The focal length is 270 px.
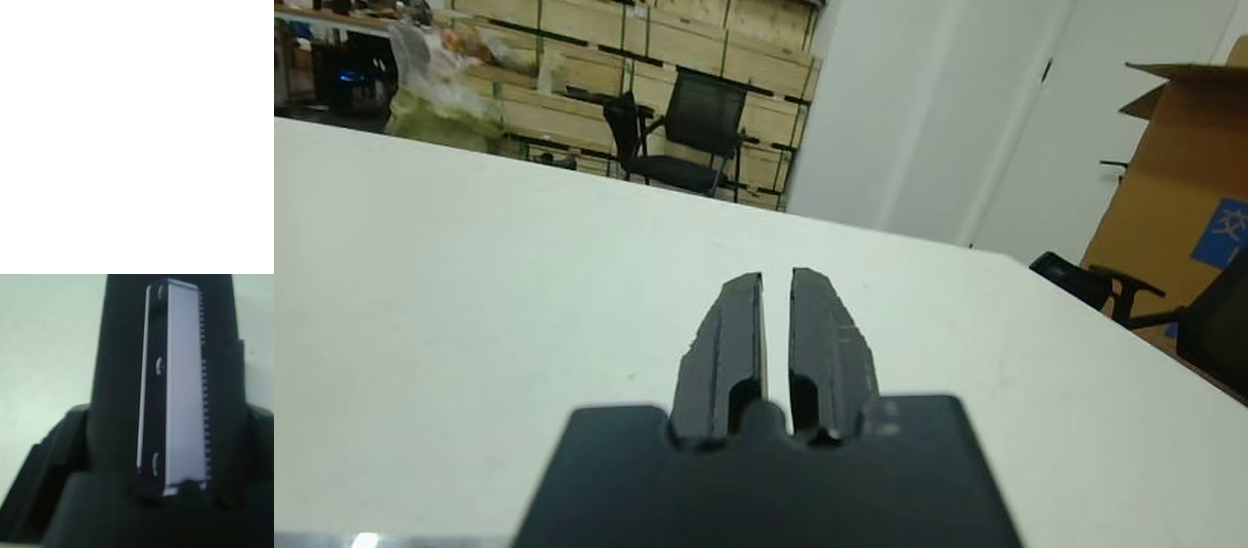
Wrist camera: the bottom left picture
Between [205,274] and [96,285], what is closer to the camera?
[205,274]

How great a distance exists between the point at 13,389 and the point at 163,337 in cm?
13.5

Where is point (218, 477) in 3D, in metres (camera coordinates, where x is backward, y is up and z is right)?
(-0.080, -0.021, 0.026)

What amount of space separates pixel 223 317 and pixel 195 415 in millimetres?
47

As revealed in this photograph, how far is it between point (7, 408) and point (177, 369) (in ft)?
0.47

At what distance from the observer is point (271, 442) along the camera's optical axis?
3.10 inches

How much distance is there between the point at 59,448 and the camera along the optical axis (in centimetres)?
8.3

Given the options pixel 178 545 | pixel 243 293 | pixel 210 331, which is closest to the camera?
pixel 178 545

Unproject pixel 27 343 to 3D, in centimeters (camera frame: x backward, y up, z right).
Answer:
(-20.6, 4.8, -7.8)

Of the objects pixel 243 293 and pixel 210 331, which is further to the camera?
pixel 243 293

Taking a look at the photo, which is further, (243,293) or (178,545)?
(243,293)

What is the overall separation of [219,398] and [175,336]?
30mm

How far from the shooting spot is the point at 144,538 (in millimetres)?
47

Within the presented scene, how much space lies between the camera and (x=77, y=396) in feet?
0.63

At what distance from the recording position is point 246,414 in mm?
91

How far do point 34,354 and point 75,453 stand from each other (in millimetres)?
141

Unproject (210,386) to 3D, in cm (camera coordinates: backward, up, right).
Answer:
(-9.4, 0.9, 2.6)

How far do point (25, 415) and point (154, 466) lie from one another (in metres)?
0.14

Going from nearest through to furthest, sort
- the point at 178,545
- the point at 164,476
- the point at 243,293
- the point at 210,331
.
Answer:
the point at 178,545 → the point at 164,476 → the point at 210,331 → the point at 243,293

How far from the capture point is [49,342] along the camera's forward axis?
0.20 m

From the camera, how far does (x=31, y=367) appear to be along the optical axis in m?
0.20

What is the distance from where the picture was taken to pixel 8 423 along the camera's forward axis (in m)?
0.19

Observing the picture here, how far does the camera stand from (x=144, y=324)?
0.352 feet
